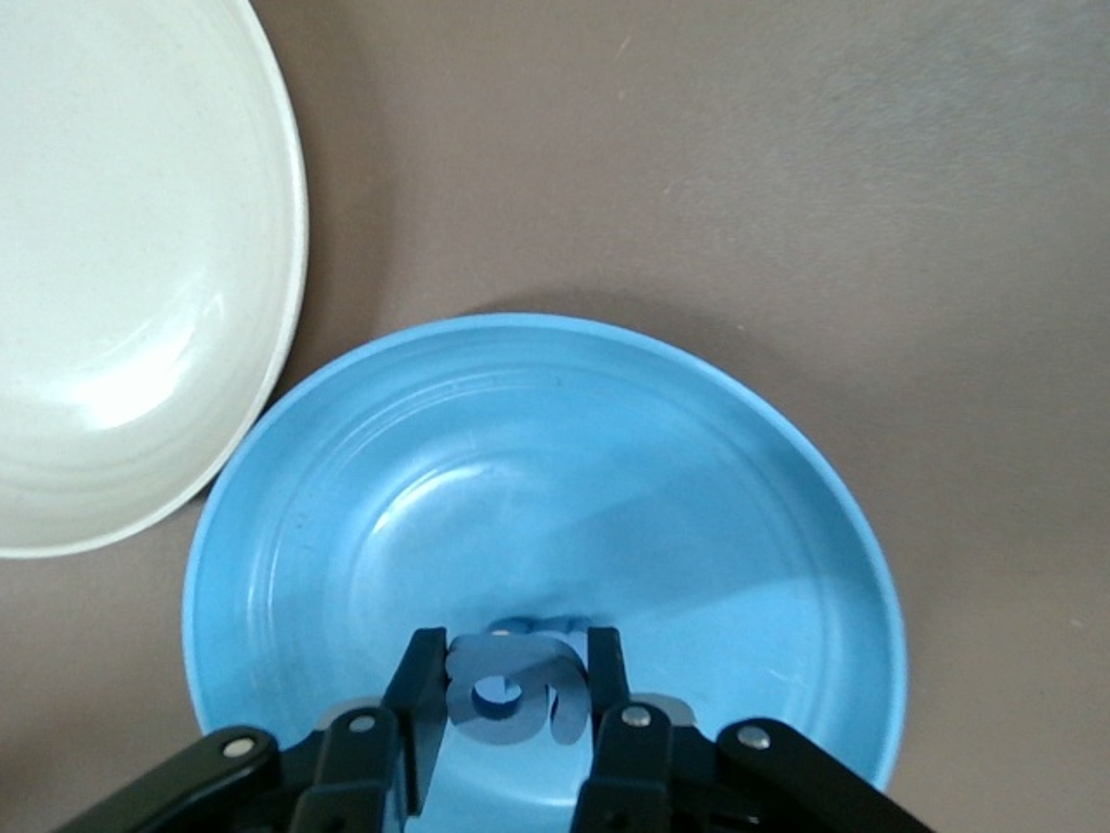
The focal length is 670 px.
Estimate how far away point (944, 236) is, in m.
0.174
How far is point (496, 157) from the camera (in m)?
0.185
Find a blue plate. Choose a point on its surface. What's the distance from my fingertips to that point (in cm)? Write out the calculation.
Where the fingertips would meet: pixel (514, 663), depth: about 16.4 cm
Blue plate: pixel (472, 472), depth: about 19.9 cm
Ahead = object depth - fingertip depth = 19.9 - 16.4 = 3.5 cm
Right of the fingertips: about -1.5 cm
Down from the fingertips: about -4.4 cm
Straight-line distance = sqrt(ahead^2 + right^2 + down^2) = sqrt(3.5^2 + (-1.5)^2 + (-4.4)^2) = 5.8 cm
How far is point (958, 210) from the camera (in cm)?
17.2
